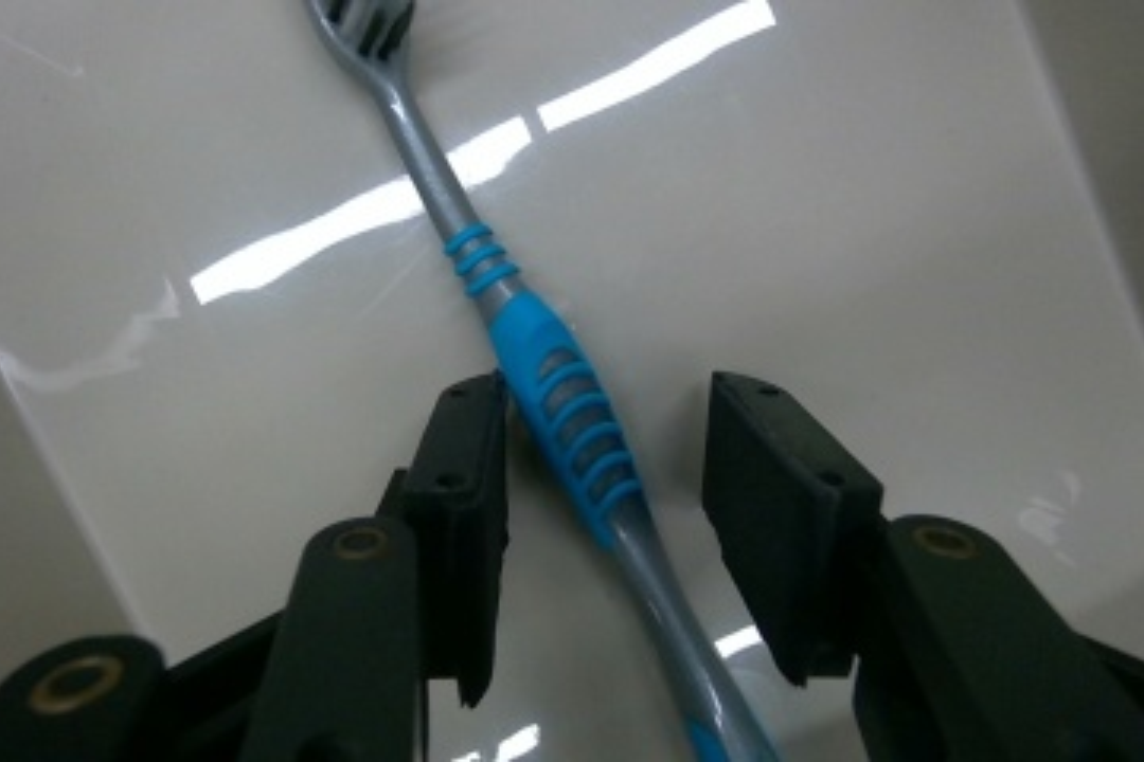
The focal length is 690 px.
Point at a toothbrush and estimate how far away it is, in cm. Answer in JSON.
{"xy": [589, 430], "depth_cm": 9.4}
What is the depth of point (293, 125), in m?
0.112
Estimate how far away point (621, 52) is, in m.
0.111
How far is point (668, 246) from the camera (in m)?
0.114
